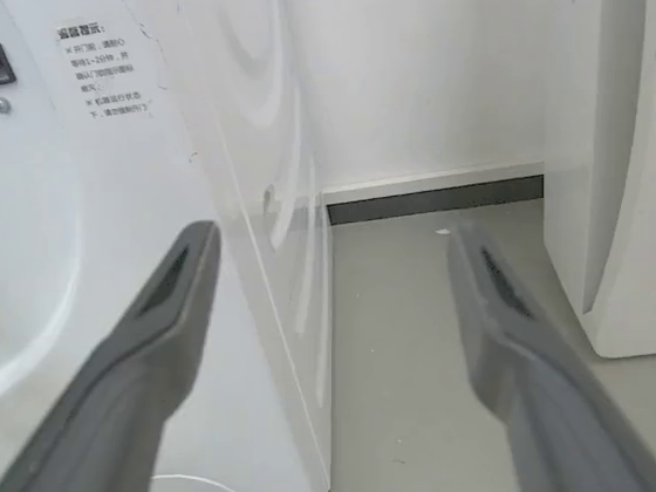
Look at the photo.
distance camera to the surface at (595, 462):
69 millimetres
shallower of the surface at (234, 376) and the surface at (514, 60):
the surface at (234, 376)
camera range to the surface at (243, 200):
379 millimetres
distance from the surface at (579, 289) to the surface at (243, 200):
430 millimetres
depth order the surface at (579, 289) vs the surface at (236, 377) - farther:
the surface at (579, 289)
